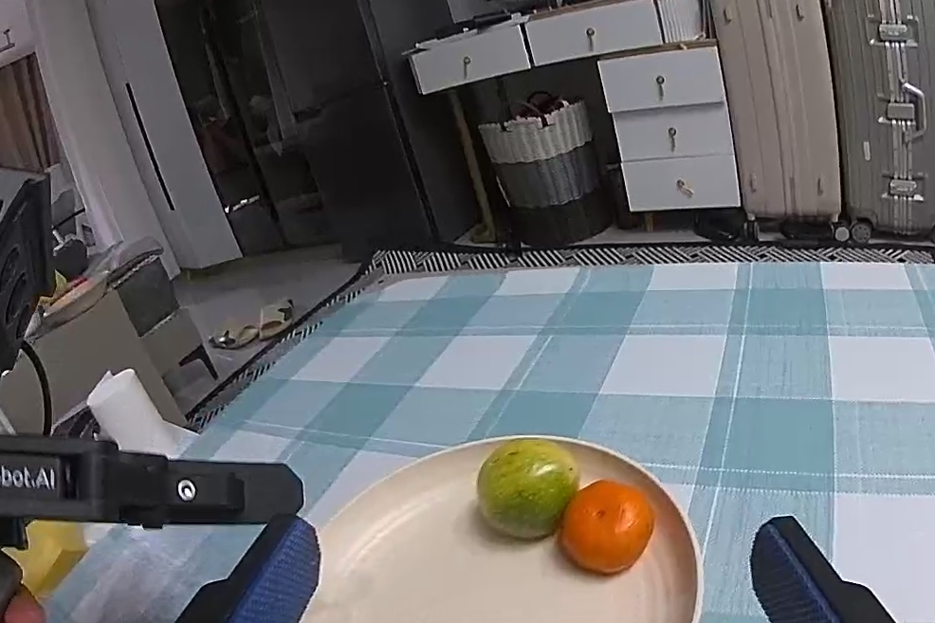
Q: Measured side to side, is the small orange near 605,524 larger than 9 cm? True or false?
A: False
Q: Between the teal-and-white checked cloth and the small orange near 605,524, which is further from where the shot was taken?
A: The teal-and-white checked cloth
